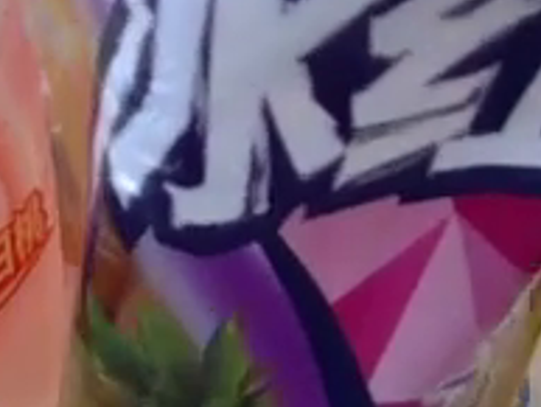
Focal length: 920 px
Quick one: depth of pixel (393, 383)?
approximately 7.2 centimeters

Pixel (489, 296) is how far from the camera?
approximately 6.9 centimeters

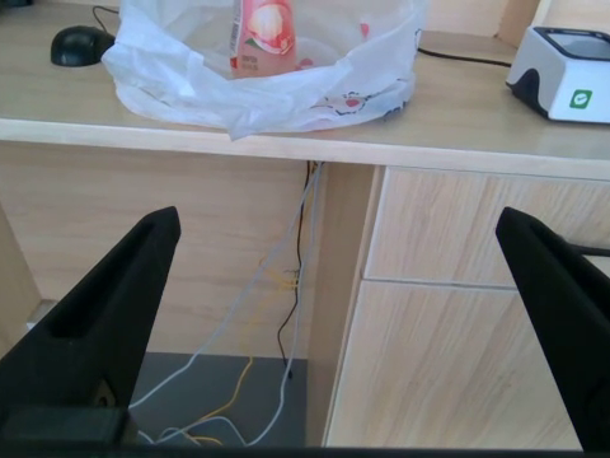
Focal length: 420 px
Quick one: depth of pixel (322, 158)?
approximately 35.6 centimeters

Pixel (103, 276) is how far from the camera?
approximately 9.6 centimeters

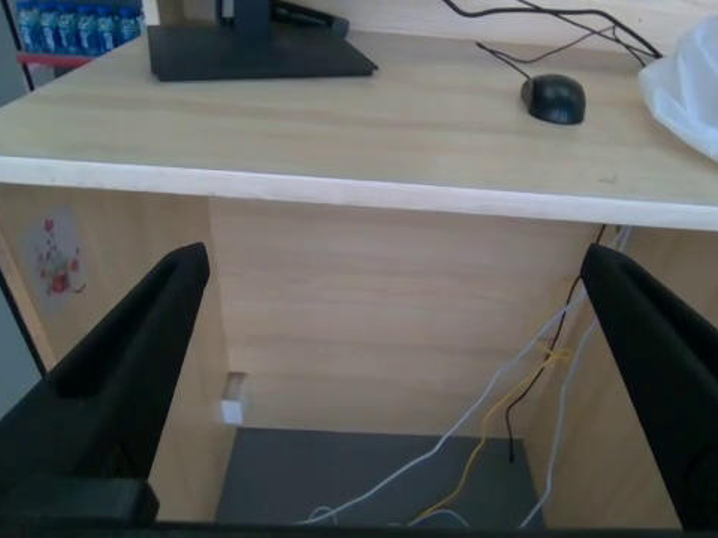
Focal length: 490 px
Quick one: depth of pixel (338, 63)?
approximately 51.5 centimeters

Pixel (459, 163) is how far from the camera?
approximately 35.8 centimeters

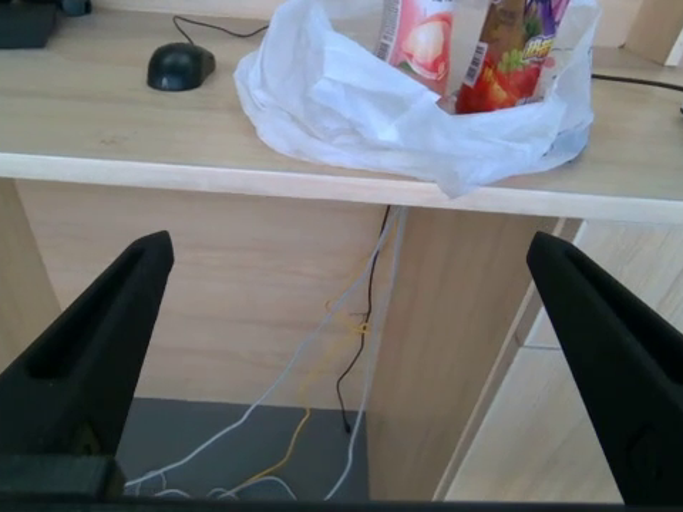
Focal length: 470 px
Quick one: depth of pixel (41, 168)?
approximately 31.7 centimeters

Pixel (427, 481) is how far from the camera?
approximately 63.1 centimeters

